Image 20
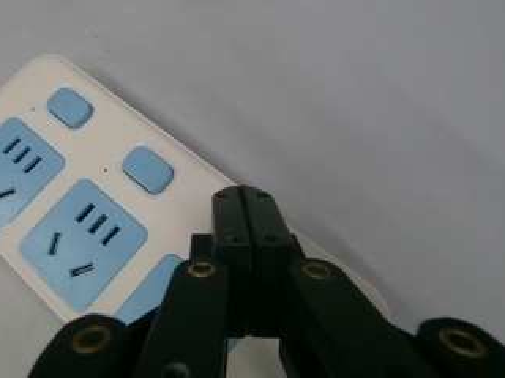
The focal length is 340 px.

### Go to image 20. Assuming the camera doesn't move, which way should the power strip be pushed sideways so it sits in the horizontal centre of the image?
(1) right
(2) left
1

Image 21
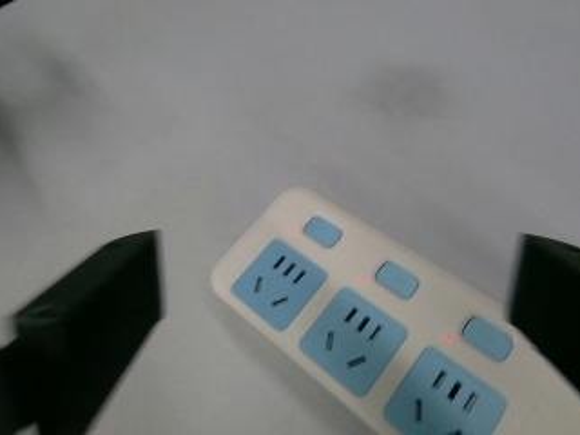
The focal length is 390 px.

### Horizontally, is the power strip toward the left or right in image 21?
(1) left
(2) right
2

